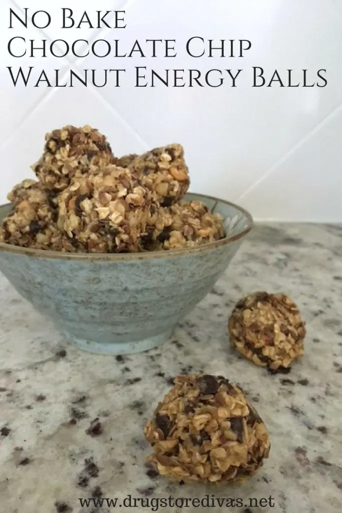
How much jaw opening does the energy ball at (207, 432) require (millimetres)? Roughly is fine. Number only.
38
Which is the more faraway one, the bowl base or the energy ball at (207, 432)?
bowl base
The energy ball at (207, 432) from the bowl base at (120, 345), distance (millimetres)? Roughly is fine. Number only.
93
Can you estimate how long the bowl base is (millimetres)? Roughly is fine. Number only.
47
